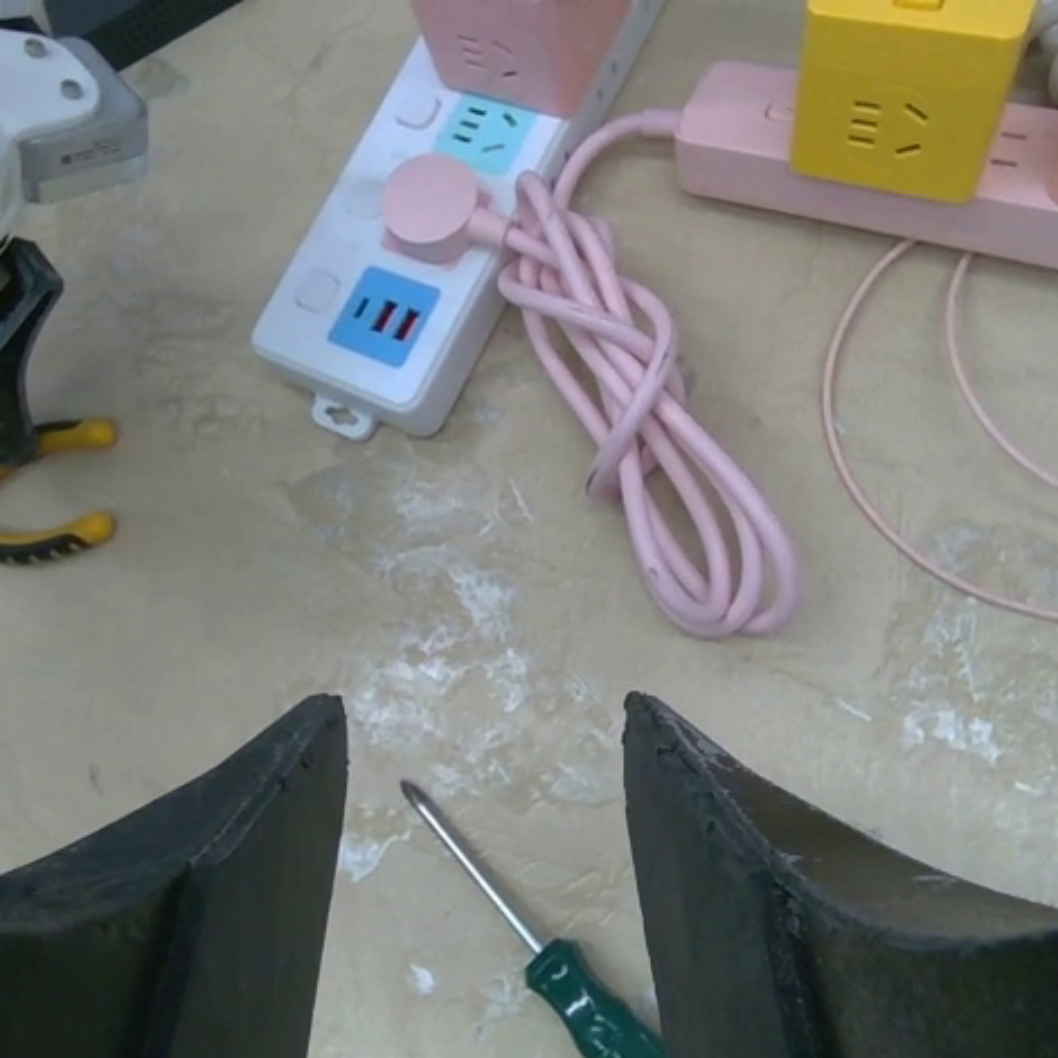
Estimate the width of the pink plug located at 437,219: is it above 5.3 centimetres? Return a boolean. false
What displacement of the white power strip located at 379,320, in camera-frame left/right, up/down and forward/back, would make it coincide with the pink plug located at 437,219? right: 2.3 centimetres, up: 3.2 centimetres and back: 1.5 centimetres
